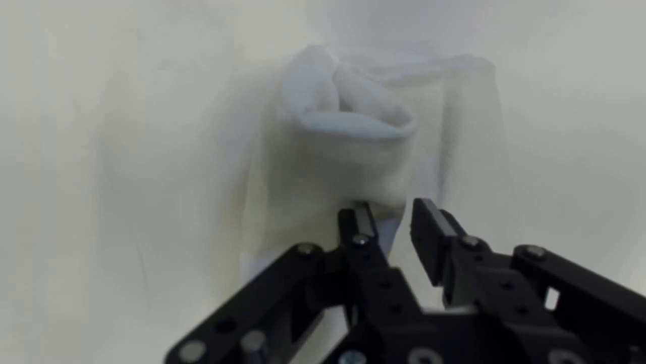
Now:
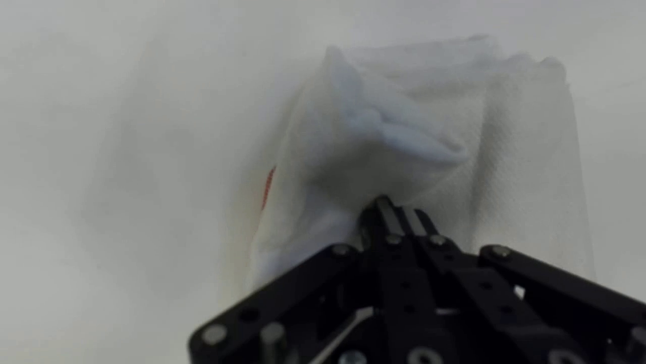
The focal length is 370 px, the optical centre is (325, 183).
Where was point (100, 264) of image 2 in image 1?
hidden
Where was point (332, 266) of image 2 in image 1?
on the gripper
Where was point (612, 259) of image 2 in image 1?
out of view
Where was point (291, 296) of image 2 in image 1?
on the gripper
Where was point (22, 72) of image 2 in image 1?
[215, 181]
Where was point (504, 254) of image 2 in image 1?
on the gripper
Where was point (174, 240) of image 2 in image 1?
hidden
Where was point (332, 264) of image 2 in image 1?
on the gripper
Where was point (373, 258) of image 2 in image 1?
on the gripper
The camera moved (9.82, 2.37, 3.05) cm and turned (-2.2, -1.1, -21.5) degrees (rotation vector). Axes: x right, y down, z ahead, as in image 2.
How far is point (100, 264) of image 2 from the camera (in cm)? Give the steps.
Match in image 1: hidden, so can't triangulate
Depth ≈ 21.1 cm
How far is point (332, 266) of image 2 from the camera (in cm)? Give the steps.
Match in image 1: it moves with the camera, so can't triangulate
Depth ≈ 11.2 cm
